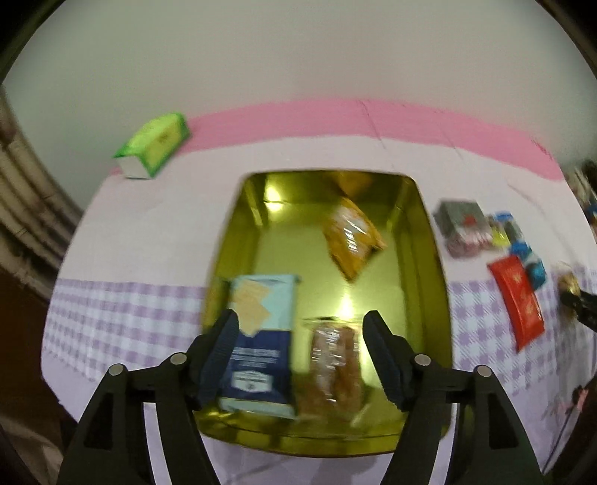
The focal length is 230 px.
So which is further, the surface at 483,169 or the surface at 440,108?
Answer:
the surface at 440,108
I'm checking: the surface at 192,323 further than 420 millimeters from the camera? Write 1 for yes and 0 for no.
Answer:
0
Depth check: which is nearer the camera, the surface at 282,215 or the surface at 410,180?
Answer:
the surface at 410,180
what is distance between the surface at 282,215 and the surface at 440,108
Answer:
452 millimeters
How far away does the surface at 211,121 sit from the point where this was shot?
Answer:
404 millimeters
What distance separates the surface at 174,324 from the camera?
Answer:
198 millimeters
How far would I have to move to get from the surface at 410,180 to the surface at 174,324 in a straight line?
Answer:
275 millimeters
